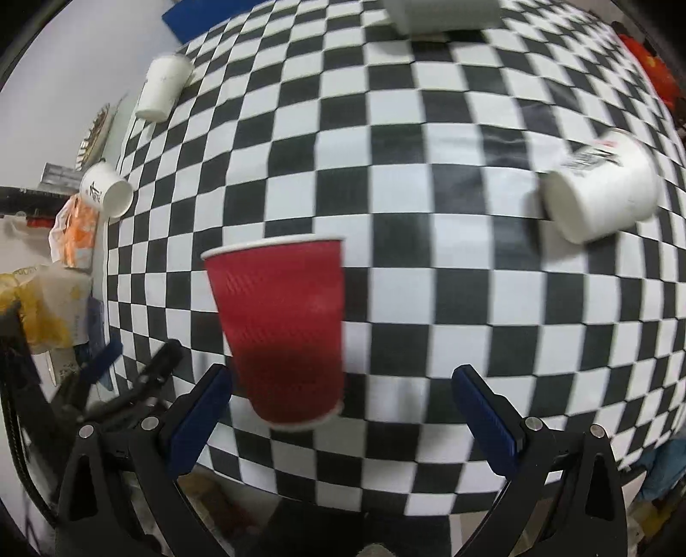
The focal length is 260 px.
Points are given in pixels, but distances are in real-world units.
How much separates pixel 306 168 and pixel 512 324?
18.8cm

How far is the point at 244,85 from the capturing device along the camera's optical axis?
8.10 inches

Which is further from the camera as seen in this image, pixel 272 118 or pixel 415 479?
pixel 272 118

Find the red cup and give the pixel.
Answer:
[279,330]

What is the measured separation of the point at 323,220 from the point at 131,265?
0.267 meters

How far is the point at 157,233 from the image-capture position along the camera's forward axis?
0.791 ft

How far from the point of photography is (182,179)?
22.9 centimetres

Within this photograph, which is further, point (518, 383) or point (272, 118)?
point (272, 118)

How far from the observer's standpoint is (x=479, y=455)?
0.157 metres

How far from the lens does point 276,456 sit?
0.206 m

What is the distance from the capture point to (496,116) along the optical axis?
144mm

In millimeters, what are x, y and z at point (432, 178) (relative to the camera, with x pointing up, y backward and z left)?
(77, -163, -63)

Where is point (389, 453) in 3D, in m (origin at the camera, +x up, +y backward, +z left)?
(-0.128, -0.177, -0.037)

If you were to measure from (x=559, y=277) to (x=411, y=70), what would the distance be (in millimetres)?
200

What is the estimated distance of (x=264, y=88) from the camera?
198mm

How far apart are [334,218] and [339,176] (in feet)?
0.107

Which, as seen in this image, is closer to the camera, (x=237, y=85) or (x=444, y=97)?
(x=444, y=97)

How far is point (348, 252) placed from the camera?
0.181 m
